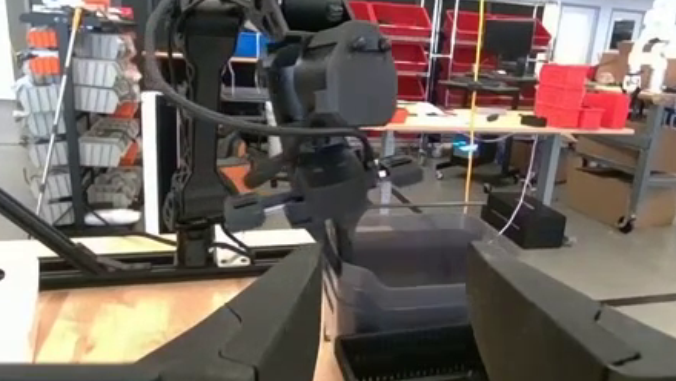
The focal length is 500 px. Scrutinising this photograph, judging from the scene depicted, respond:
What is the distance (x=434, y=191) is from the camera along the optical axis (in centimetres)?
351.6

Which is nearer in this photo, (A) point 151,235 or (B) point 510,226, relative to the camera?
(A) point 151,235

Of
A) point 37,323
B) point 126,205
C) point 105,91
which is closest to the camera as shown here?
point 37,323

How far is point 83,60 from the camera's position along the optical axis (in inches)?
86.49

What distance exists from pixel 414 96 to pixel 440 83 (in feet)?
0.804

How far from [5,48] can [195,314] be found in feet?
16.118

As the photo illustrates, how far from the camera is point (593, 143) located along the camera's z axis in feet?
11.013

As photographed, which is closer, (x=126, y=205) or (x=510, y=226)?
(x=126, y=205)

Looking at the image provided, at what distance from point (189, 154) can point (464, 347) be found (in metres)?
0.431

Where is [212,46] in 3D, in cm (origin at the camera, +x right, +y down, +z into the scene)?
(-16.0, -18.4, 62.8)

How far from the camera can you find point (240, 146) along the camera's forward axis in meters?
2.971

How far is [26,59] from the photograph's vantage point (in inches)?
84.29

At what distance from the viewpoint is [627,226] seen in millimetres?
3140

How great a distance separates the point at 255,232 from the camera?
86.4cm

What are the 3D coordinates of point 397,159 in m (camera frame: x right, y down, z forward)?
(0.054, -0.029, 0.451)

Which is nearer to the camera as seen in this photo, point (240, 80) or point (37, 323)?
point (37, 323)

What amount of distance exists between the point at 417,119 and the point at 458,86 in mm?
1102

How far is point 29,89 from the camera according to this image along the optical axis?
7.068ft

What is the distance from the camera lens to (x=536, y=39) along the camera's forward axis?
3.593m

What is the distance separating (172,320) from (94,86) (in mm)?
1953

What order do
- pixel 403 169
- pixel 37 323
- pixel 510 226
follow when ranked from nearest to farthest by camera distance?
pixel 403 169 < pixel 37 323 < pixel 510 226

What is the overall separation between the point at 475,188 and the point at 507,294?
3.633m

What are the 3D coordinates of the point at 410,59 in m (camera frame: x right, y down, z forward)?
(0.539, -0.972, 3.620)
